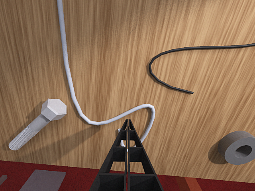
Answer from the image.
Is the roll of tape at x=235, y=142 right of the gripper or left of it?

right

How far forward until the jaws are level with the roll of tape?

1.0 inches

